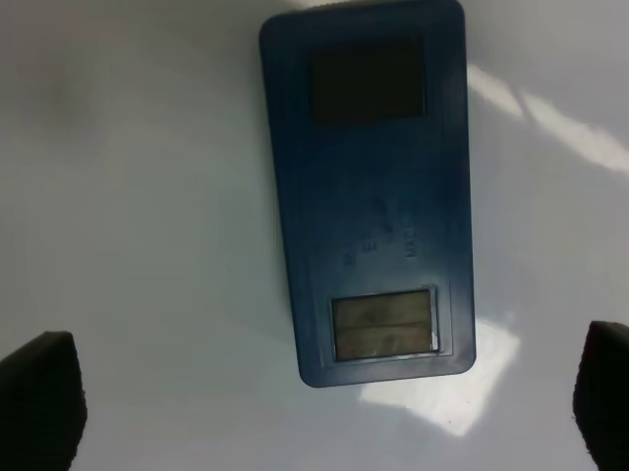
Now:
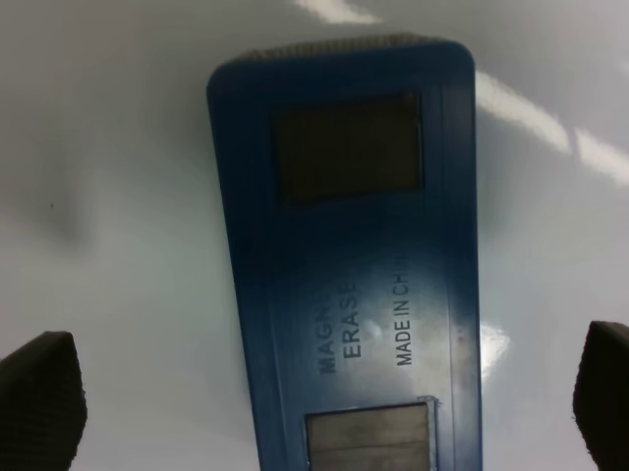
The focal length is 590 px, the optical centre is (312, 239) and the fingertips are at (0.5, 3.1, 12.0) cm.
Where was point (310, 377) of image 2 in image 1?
[335, 267]
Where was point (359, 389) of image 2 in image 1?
[375, 277]
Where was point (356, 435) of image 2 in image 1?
[372, 316]
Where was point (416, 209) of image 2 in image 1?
[419, 133]
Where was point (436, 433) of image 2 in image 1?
[437, 314]
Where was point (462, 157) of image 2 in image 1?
[456, 92]
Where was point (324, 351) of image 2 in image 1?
[347, 246]
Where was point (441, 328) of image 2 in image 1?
[440, 228]
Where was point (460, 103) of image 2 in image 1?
[454, 44]
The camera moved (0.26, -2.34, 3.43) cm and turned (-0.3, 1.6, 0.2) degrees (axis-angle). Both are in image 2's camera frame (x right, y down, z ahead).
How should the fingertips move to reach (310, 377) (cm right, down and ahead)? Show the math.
Match in image 1: (335, 267)
Lens distortion: small
Corrected for the turn = (335, 267) rotated by (0.3, -1.6, -0.2) degrees = (319, 264)
Shift in y = 264 - 377 = -113 px
Pixels from centre = 264 - 239 = 25 px
Depth = (focal length · move down - pixels from centre · move ahead) / shift = (590 · (-2.34) - 25 · 3.43) / (-113) = (-1380.6 - 85.75) / (-113) = -1466.35 / (-113) = 13.0 cm
Right of the camera = (x - centre x) · depth / focal length = (310 - 312) · 13.0 / 590 = 0.0 cm
Down from the camera = (y - centre y) · depth / focal length = (377 - 239) · 13.0 / 590 = 3.0 cm
Offset = (right, down, depth) - fingertips = (0.0, 3.0, 13.0) - (0.5, 3.1, 12.0) = (-0.5, -0.1, 1.0) cm
Between the fingers? maybe
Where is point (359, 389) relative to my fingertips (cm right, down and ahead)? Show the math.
Match in image 1: (375, 277)
Lens distortion: small
Corrected for the turn = (375, 277) rotated by (0.3, -1.6, -0.2) degrees = (358, 274)
Shift in y = 274 - 389 = -115 px
Pixels from centre = 274 - 239 = 35 px
Depth = (focal length · move down - pixels from centre · move ahead) / shift = (590 · (-2.34) - 35 · 3.43) / (-115) = (-1380.6 - 120.05) / (-115) = -1500.65 / (-115) = 13.0 cm
Right of the camera = (x - centre x) · depth / focal length = (359 - 312) · 13.0 / 590 = 1.0 cm
Down from the camera = (y - centre y) · depth / focal length = (389 - 239) · 13.0 / 590 = 3.3 cm
Offset = (right, down, depth) - fingertips = (1.0, 3.3, 13.0) - (0.5, 3.1, 12.0) = (0.5, 0.2, 1.0) cm
Between the fingers? maybe
